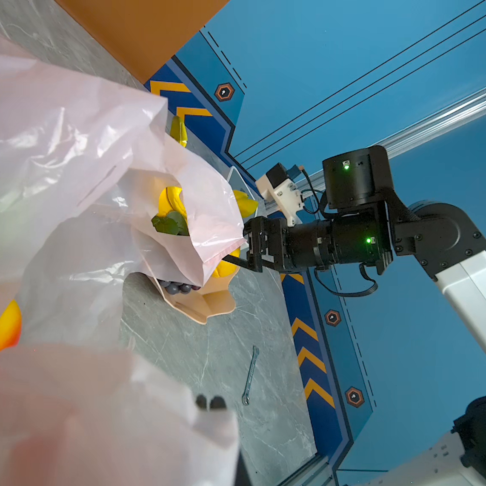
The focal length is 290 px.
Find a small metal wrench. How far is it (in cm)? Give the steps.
Position in the image: (255, 352)
Edge pixels: (244, 404), (256, 346)
Size in the image = sqrt((256 - 244)**2 + (404 - 346)**2) = 59 px
Actual size ~ 12.0 cm
Distance = focal length * actual size / size in the image = 290 * 12.0 / 59 = 59.0 cm
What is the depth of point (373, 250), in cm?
33.1
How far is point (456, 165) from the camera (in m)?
0.747
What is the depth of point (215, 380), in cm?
47.3
